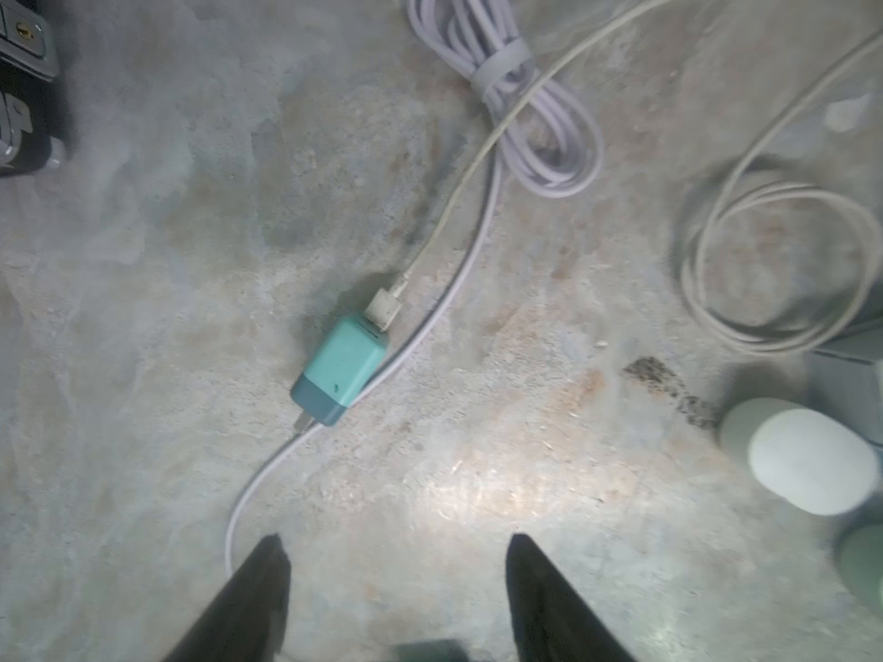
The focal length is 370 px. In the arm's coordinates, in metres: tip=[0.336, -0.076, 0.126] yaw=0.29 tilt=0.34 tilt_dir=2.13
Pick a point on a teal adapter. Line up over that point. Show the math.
Teal adapter: at (341, 379)
Where the gripper would land: (414, 399)
Gap right in the image ≈ -0.031 m
Gap up in the image ≈ 0.021 m
Image right, in the arm's axes = (cos(yaw), sin(yaw)) = (cos(0.29), sin(0.29)) = (0.958, 0.286)
Image up, in the arm's axes = (-sin(yaw), cos(yaw)) = (-0.286, 0.958)
Move = gap right × image right + gap up × image up = -0.031 × (0.958, 0.286) + 0.021 × (-0.286, 0.958) = (-0.036, 0.011) m
New position = tip + move = (0.336, -0.076) + (-0.036, 0.011) = (0.300, -0.065) m
Length of the move = √((-0.036)² + 0.011²) = 0.038 m
Lined up already (within 0.02 m)? 0.038 ≥ 0.02, so no
